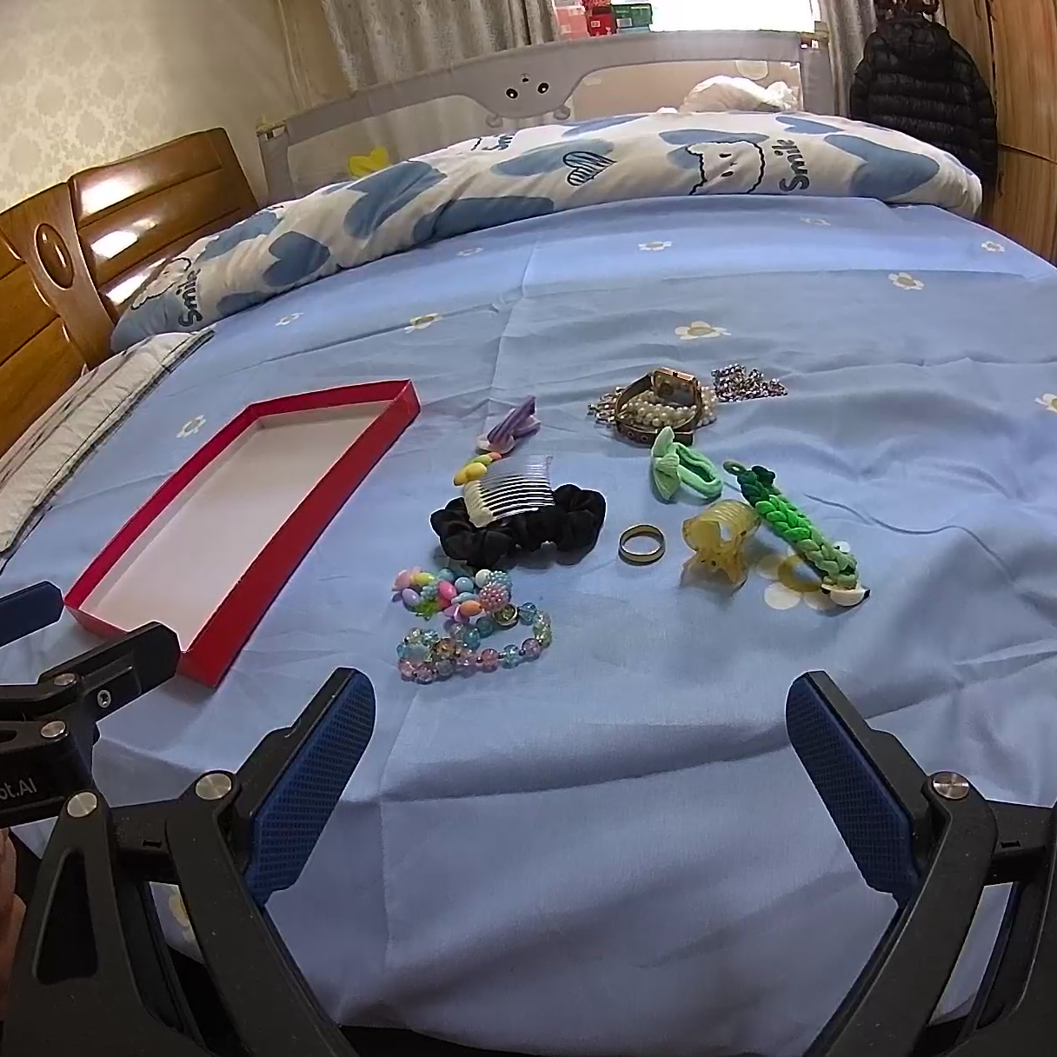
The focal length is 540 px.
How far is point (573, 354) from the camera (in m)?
0.45
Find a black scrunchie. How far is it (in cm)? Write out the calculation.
Pixel: (572, 525)
Edge pixels: (439, 538), (603, 517)
Size in the image = √((603 − 439)² + (538 − 517)²) = 165 px
Actual size ≈ 8.4 cm
Distance from the camera = focal length × actual size ÷ size in the image = 540 × 8.4 ÷ 165 = 27.5 cm
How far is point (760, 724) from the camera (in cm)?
17.6
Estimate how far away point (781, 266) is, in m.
0.57
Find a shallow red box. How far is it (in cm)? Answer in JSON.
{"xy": [205, 556], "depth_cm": 32.4}
